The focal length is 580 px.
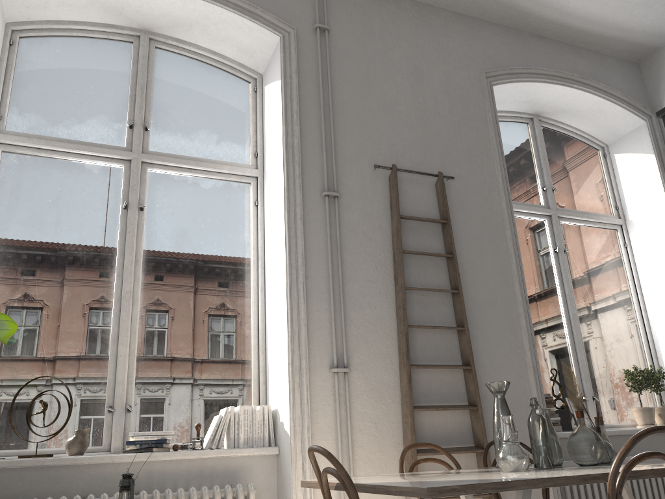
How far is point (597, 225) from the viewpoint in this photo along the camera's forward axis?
5.50m

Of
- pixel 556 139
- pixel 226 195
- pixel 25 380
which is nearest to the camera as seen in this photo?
pixel 25 380

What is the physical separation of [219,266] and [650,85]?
459cm

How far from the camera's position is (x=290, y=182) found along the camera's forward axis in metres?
3.78

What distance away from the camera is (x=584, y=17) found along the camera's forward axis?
5127 millimetres

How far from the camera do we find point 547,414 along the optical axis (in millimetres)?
2694

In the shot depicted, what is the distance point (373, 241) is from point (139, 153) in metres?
1.71

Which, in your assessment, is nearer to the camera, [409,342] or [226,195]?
[409,342]

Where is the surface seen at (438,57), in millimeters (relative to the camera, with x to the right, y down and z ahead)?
(867, -1608, 4705)

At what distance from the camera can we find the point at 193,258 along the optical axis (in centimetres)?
390

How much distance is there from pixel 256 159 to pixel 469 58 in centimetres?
204

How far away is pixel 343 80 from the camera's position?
167 inches

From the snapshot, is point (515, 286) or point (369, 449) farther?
point (515, 286)

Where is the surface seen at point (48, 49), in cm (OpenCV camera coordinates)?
(-197, -142, 398)

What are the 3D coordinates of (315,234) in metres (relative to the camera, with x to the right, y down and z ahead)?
(-0.11, -0.13, 3.73)

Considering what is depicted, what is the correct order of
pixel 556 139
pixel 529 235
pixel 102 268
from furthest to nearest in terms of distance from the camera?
pixel 556 139 → pixel 529 235 → pixel 102 268

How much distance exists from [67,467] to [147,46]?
2.91m

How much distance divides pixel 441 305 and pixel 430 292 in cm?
11

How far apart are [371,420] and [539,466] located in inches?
48.4

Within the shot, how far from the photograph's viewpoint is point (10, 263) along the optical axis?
3.45 m

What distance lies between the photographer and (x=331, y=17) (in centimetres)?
439

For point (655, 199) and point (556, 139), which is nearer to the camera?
point (655, 199)

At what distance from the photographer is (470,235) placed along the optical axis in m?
4.22
